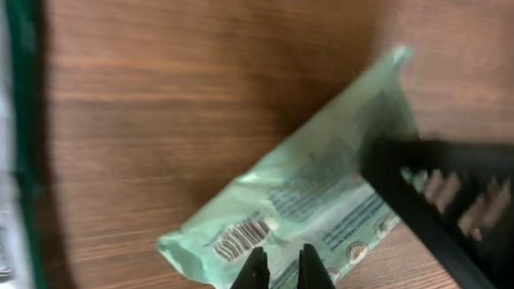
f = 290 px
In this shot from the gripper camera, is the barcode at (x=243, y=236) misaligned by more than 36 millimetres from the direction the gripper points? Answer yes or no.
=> no
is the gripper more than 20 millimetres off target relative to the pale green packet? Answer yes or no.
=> no
